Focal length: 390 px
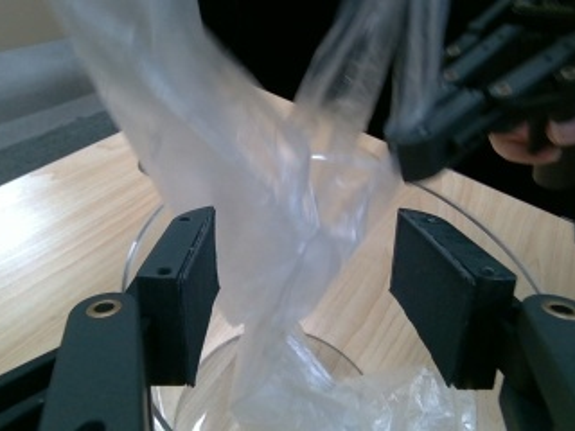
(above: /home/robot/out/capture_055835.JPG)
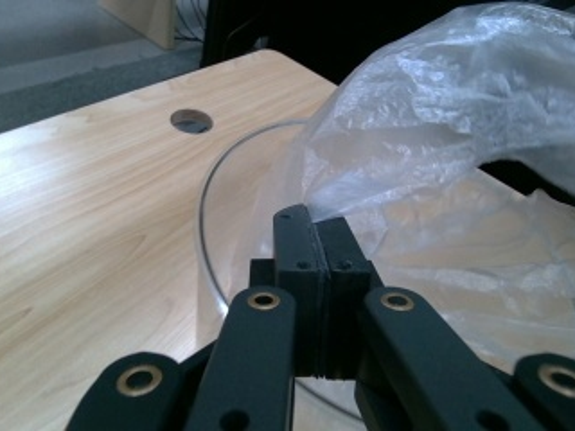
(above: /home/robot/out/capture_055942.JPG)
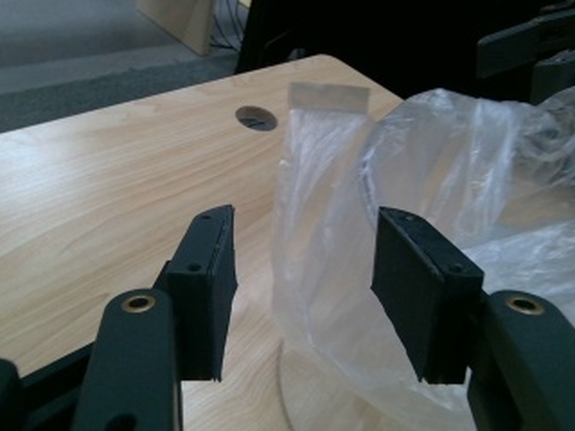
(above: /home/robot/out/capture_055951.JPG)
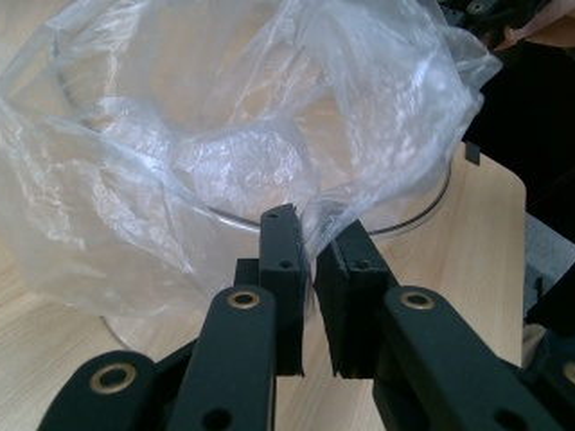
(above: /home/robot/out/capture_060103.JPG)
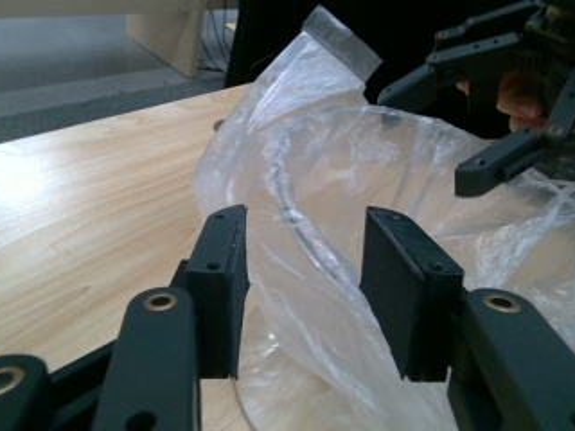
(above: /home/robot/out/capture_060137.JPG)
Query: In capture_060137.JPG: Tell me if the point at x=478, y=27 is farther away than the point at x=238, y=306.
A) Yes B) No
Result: A
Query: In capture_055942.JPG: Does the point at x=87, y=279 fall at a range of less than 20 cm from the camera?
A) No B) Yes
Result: A
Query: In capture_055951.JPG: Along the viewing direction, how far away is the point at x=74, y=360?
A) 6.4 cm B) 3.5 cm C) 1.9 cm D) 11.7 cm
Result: A
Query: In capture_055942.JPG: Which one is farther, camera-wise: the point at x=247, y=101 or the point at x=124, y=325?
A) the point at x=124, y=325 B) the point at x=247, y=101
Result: B
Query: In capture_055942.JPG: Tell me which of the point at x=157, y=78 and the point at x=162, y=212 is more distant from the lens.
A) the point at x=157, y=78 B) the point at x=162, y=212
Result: A
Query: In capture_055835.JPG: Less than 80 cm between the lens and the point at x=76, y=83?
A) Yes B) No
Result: B
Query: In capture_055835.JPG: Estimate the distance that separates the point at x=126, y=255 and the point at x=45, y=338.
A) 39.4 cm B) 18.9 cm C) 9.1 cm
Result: C
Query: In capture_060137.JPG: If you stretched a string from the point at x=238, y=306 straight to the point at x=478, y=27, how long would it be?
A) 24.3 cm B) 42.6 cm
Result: A
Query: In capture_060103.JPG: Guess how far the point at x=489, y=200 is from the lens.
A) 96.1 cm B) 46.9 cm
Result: B
